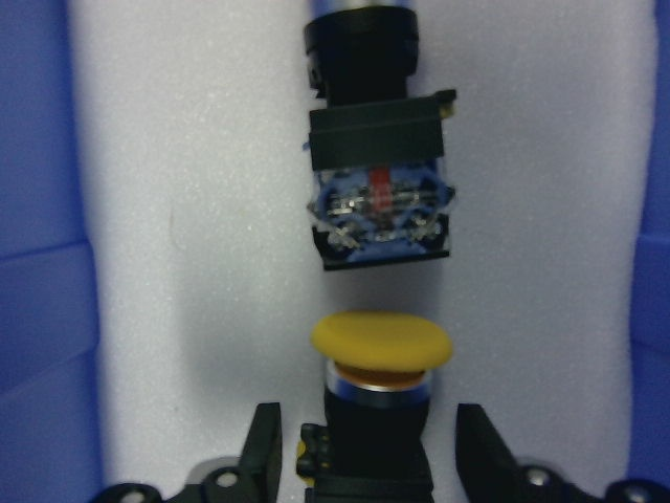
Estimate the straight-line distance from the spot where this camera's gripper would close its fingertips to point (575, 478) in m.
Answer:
0.069

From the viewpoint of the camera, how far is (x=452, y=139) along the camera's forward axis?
0.147m

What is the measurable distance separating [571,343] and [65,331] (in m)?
0.153

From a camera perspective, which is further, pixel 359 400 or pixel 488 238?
pixel 488 238

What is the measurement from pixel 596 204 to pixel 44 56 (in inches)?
6.50

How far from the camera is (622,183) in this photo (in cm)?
14.8

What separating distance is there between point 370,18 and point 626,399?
0.460 ft

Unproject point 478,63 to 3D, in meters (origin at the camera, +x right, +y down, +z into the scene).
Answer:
(0.042, -0.056, 0.144)

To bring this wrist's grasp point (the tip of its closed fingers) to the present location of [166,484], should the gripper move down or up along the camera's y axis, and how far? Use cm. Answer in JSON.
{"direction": "down", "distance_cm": 2.0}

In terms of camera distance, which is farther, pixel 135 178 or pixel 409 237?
pixel 135 178

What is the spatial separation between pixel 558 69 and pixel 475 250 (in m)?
0.059

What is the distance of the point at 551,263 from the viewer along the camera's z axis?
0.152 meters

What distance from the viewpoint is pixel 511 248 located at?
0.496 ft

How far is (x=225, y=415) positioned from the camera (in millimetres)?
159

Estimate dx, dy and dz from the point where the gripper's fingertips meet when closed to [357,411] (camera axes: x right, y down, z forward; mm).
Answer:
(-7, -16, -32)

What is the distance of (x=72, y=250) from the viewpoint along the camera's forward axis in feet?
0.464

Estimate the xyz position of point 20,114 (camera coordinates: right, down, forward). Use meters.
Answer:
(-0.081, -0.035, 0.123)

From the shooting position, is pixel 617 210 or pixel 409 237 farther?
pixel 617 210

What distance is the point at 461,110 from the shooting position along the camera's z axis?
0.477 ft

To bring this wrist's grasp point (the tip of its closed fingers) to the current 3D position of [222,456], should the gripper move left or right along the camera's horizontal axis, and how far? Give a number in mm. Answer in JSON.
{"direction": "left", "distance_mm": 43}

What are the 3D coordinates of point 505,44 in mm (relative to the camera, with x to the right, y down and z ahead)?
(49, -61, 143)

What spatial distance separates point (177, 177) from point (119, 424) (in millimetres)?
83

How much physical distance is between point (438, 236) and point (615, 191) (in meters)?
0.066

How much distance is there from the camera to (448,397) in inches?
6.23

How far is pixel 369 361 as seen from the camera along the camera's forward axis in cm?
12.7
